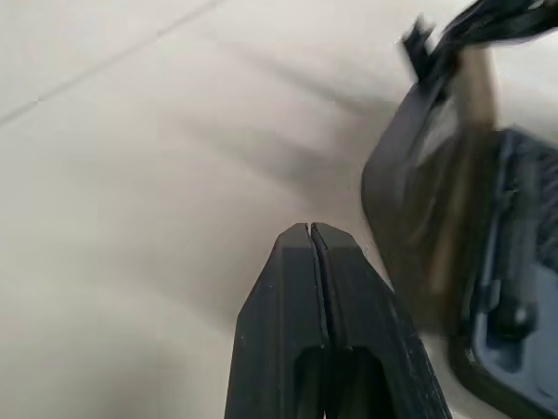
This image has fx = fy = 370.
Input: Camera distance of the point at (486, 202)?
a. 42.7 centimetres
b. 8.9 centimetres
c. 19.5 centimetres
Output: c
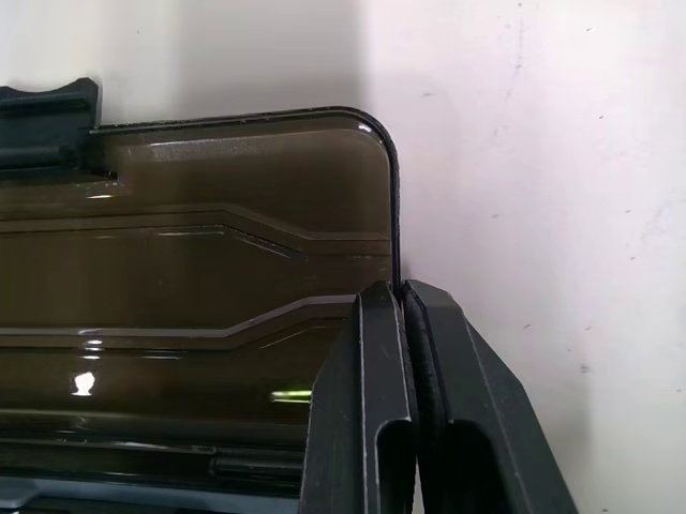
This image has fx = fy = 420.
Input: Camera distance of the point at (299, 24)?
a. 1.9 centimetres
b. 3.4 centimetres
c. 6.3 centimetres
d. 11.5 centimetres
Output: d
